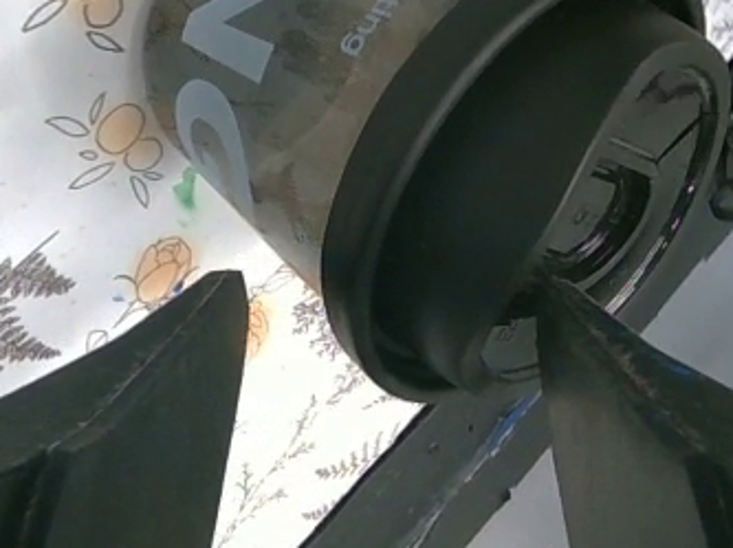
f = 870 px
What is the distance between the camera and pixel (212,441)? 13.1 cm.
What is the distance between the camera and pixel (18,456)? 7.5 cm.
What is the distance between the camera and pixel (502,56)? 12.7 cm.
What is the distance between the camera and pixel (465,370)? 13.5 cm.
